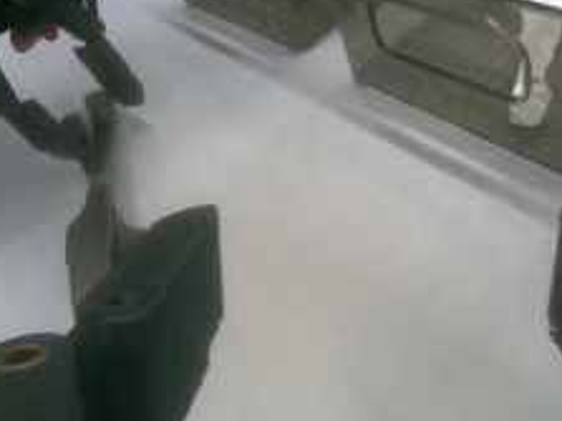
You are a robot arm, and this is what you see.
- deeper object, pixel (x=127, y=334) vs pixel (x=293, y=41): pixel (x=293, y=41)
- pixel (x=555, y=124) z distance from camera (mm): 200
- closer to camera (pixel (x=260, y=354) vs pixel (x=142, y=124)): pixel (x=260, y=354)
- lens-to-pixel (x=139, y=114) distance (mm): 346
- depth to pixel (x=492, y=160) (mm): 236
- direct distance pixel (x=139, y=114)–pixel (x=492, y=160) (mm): 214
